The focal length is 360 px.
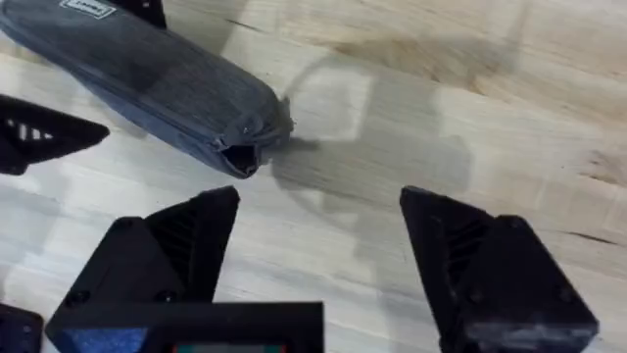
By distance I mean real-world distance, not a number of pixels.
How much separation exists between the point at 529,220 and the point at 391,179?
0.147 meters

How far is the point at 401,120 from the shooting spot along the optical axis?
1.138ft

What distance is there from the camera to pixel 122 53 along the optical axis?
0.894 feet

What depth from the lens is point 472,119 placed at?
1.125ft

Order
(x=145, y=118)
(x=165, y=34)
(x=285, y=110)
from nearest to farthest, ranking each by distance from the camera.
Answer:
1. (x=145, y=118)
2. (x=165, y=34)
3. (x=285, y=110)

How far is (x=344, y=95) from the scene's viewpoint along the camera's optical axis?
1.130 feet

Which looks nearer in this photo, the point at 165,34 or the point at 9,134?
the point at 9,134

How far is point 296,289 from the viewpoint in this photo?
399mm

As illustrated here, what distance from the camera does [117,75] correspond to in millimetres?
264

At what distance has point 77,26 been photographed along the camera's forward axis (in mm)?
272

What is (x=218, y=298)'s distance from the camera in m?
0.409

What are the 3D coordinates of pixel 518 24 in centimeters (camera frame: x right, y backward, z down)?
(18.0, -32.0, -13.2)

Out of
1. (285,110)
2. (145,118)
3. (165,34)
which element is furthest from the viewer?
(285,110)

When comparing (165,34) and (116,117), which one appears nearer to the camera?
(165,34)

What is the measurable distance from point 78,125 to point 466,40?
1.072ft

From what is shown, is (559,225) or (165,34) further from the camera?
(559,225)

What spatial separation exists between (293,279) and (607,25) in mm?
385

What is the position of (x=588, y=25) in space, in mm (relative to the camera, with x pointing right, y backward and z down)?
(240, -317, -130)

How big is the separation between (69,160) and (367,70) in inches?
12.70

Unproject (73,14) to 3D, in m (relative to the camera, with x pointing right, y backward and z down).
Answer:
(-0.191, -0.280, -0.123)

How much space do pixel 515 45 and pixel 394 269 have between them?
0.813 feet

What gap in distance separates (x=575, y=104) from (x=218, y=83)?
0.324m

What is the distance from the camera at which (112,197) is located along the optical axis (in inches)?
15.14
